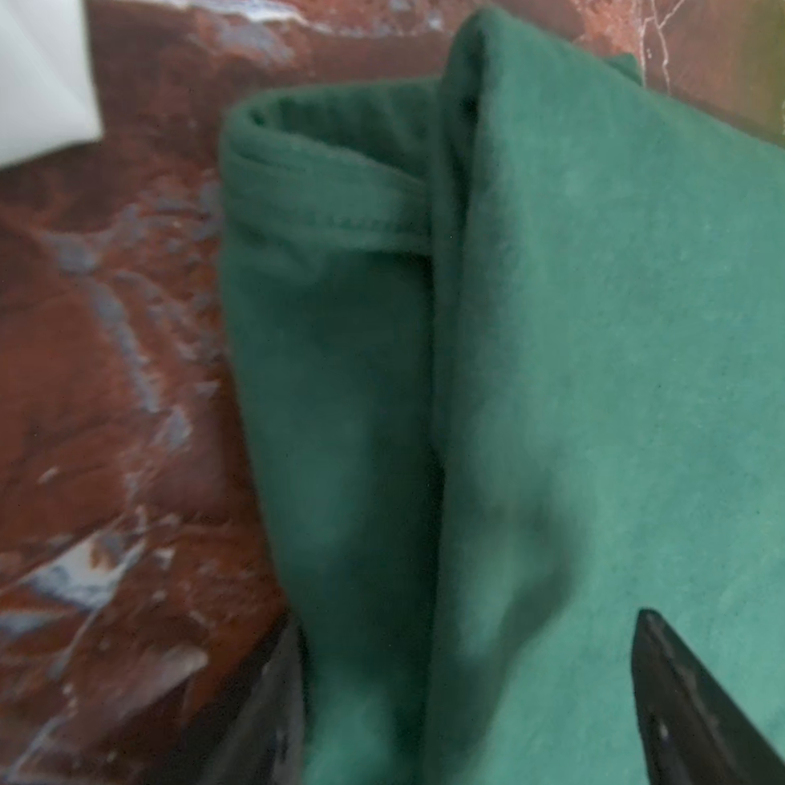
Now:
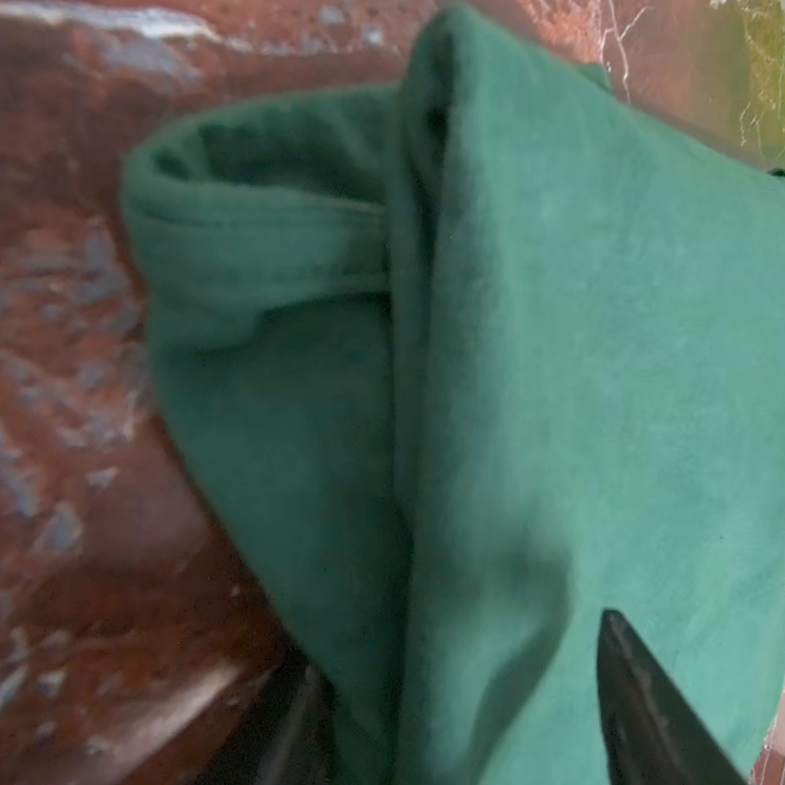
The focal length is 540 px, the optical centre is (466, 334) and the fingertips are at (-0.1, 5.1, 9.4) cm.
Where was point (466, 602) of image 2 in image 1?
[491, 524]
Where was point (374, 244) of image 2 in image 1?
[420, 210]
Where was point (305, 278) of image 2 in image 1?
[365, 229]
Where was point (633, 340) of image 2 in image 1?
[662, 311]
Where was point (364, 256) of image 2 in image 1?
[412, 218]
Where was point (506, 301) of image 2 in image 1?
[527, 262]
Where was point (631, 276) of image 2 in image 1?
[658, 250]
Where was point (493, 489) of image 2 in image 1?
[514, 427]
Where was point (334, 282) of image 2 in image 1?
[387, 237]
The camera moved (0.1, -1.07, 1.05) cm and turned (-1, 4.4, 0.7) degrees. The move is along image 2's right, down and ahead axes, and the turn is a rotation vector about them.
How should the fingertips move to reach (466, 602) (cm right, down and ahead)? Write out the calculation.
Same point in image 1: (491, 524)
Lens distortion: small
Corrected for the turn = (491, 524) rotated by (1, -4.4, -0.7) degrees = (452, 513)
Disparity in y = 513 - 602 = -89 px
Pixels from centre = 513 - 334 = 179 px
Depth = (focal length * move down - pixels from centre * move ahead) / disparity = (540 * (-1.07) - 179 * 1.05) / (-89) = (-577.8 - 187.95) / (-89) = -765.75 / (-89) = 8.6 cm
Right of the camera: about 0.0 cm
Down from the camera: about 4.0 cm
From the fingertips = (right, down, depth) - fingertips = (0.0, 4.0, 8.6) - (-0.1, 5.1, 9.4) = (0.1, -1.1, -0.8) cm
Would the fingertips close on that exact spot? maybe
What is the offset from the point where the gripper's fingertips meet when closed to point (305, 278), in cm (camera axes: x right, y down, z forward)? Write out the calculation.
Same point in image 1: (365, 229)
Lens distortion: small
Corrected for the turn = (365, 229) rotated by (1, -4.4, -0.7) degrees = (320, 219)
Disparity in y = 219 - 278 = -59 px
Pixels from centre = 219 - 334 = -115 px
Depth = (focal length * move down - pixels from centre * move ahead) / disparity = (540 * (-1.07) - (-115) * 1.05) / (-59) = (-577.8 - (-120.75)) / (-59) = -457.05 / (-59) = 7.7 cm
Right of the camera = (x - centre x) * depth / focal length = (305 - 466) * 7.7 / 540 = -2.3 cm
Down from the camera = (y - centre y) * depth / focal length = (278 - 334) * 7.7 / 540 = -0.8 cm
From the fingertips = (right, down, depth) - fingertips = (-2.3, -0.8, 7.7) - (-0.1, 5.1, 9.4) = (-2.2, -5.9, -1.7) cm
Would the fingertips close on that exact spot? no
